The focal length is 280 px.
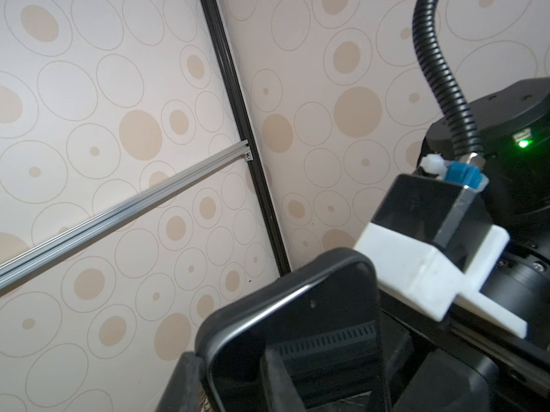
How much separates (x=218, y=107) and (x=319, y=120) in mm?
282

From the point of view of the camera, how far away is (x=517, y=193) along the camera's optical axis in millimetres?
178

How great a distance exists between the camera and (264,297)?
0.098 meters

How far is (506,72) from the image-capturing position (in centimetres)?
53.4

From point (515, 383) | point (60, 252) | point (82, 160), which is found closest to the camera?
point (515, 383)

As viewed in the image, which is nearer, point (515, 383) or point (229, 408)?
point (229, 408)

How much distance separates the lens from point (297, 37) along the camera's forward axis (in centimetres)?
68.3

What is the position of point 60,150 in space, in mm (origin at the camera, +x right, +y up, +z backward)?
(-403, 98, -470)

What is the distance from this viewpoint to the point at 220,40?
0.769m

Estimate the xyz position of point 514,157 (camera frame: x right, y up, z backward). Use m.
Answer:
(0.122, 0.024, -0.170)

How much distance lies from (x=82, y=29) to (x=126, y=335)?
602 mm

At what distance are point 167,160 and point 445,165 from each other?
0.616 metres

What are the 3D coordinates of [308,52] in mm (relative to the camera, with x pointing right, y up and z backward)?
(72, 338, -683)

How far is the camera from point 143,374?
60.1 centimetres

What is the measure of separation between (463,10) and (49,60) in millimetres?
726

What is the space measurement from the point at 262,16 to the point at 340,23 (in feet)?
0.670

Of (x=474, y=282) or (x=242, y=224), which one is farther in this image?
(x=242, y=224)

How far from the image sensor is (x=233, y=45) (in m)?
0.780

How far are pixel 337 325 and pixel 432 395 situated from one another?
75 millimetres

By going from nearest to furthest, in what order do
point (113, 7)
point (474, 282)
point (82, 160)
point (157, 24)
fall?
point (474, 282)
point (82, 160)
point (113, 7)
point (157, 24)

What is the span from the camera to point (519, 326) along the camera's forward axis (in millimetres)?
152

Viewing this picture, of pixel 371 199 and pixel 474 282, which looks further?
pixel 371 199

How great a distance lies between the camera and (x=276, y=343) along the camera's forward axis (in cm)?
9.7
